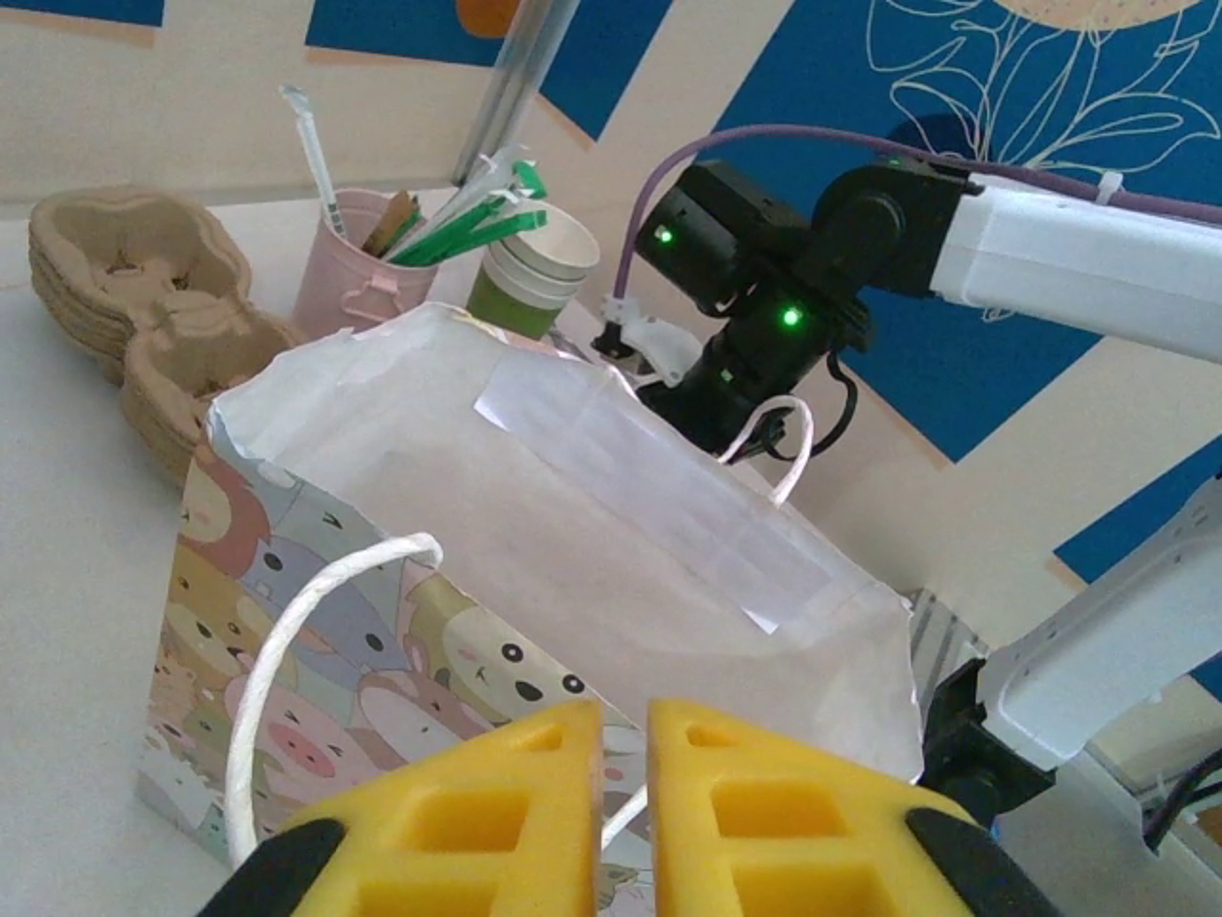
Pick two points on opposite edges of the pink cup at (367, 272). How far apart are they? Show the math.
Actual span ≈ 8.6 cm
Opposite edges: (309, 255), (428, 290)
Span in pixels = √((428 − 309)² + (290 − 255)²) = 124 px
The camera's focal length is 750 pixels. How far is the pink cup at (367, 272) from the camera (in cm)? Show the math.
Depth = focal length × actual span ÷ span in pixels = 750 × 8.6 ÷ 124 = 52.0 cm
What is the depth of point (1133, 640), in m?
0.411
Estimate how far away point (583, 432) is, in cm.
29.0
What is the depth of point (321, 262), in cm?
53.4
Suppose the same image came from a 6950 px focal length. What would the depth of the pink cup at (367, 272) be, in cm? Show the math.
Depth = focal length × actual span ÷ span in pixels = 6950 × 8.6 ÷ 124 = 482.0 cm
